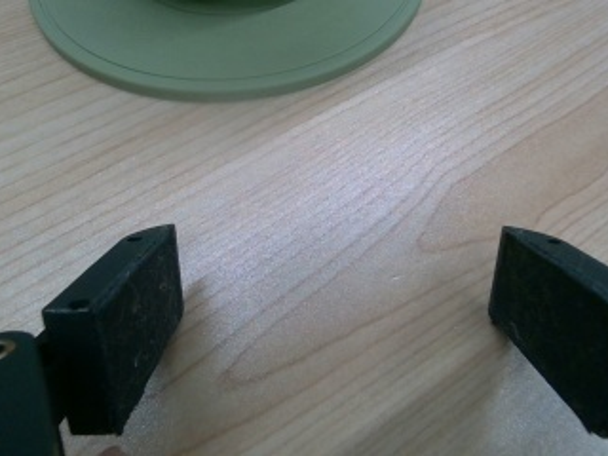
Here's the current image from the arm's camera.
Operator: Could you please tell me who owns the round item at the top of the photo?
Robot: I'm sorry, but I can't tell from the photo who owns it.
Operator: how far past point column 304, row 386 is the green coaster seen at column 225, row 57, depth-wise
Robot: 1.9 inches
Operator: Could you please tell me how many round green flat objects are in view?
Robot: There is one round green flat object, partly in view.
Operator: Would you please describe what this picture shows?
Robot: The picture shows a light wood-grain surface with part of a flat, round green object at the top and black gripper fingers at the lower left and right edges.
